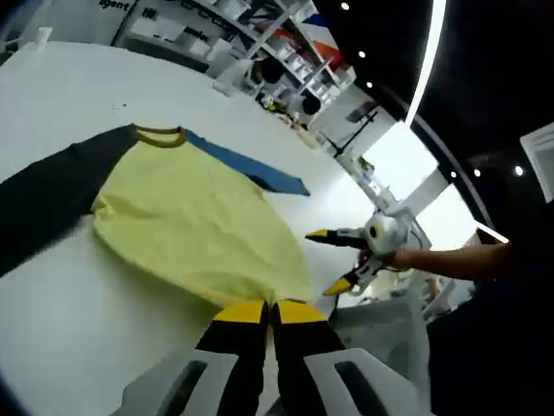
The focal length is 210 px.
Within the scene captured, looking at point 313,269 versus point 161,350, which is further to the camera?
point 313,269

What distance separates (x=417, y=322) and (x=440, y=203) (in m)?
6.081

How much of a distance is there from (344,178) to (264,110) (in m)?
0.787

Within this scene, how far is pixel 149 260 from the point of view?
19.2cm

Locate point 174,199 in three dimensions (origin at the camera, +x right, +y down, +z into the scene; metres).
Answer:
(-0.150, -0.012, 0.277)

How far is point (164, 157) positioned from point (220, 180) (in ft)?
0.387

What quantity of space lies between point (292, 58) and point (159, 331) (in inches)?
136.09

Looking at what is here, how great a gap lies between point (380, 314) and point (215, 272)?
29.8 cm

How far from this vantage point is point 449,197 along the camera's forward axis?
14.035 feet

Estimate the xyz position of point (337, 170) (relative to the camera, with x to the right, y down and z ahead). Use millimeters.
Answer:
(481, -296, 1570)

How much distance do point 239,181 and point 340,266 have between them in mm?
331

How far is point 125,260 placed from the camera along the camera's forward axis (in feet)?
0.563

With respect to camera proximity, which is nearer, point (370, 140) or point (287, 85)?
point (287, 85)

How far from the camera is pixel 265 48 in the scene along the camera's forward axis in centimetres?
209.3

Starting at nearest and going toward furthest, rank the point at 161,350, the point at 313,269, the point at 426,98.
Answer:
the point at 161,350, the point at 313,269, the point at 426,98

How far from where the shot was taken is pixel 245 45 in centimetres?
236.0

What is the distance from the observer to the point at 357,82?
4.837 metres

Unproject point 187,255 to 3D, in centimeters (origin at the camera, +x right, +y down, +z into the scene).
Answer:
(-11.2, 5.9, 23.6)

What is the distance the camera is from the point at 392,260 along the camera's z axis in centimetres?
36.5

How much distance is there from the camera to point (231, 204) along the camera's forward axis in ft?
1.205

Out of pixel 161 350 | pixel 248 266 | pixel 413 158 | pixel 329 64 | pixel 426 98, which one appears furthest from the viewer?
pixel 413 158

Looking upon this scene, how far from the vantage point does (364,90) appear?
15.514 ft
